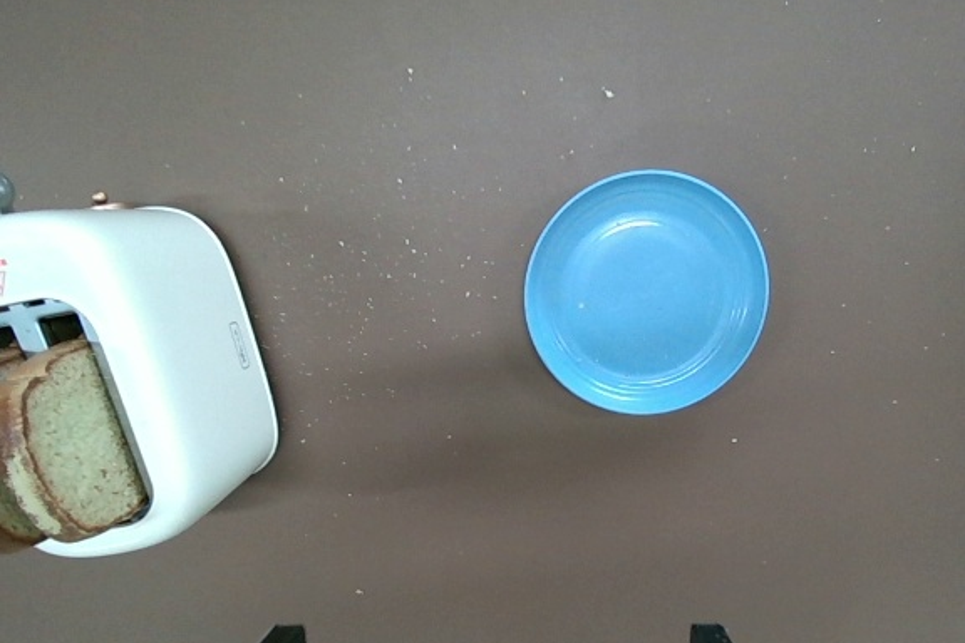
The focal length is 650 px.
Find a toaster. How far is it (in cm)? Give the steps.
Location: (136, 278)
Edge pixels: (109, 207), (166, 538)
Size in the image = sqrt((166 - 109)^2 + (538 - 207)^2) = 336 px
Real size ≈ 22.2 cm
Distance = focal length * real size / size in the image = 650 * 22.2 / 336 = 42.9 cm
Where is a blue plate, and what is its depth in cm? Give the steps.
Location: (645, 282)
Edge pixels: (525, 293), (768, 293)
Size in the image = 768 - 525 = 243 px
Real size ≈ 19.7 cm
Distance = focal length * real size / size in the image = 650 * 19.7 / 243 = 52.7 cm
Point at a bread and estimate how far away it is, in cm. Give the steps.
Location: (72, 486)
Edge pixels: (20, 366), (84, 537)
Size in the image = sqrt((84 - 20)^2 + (537 - 366)^2) = 183 px
Real size ≈ 10.0 cm
Distance = focal length * real size / size in the image = 650 * 10.0 / 183 = 35.5 cm
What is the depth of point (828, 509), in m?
0.605
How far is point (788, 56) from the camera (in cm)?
50.0
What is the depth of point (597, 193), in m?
0.506
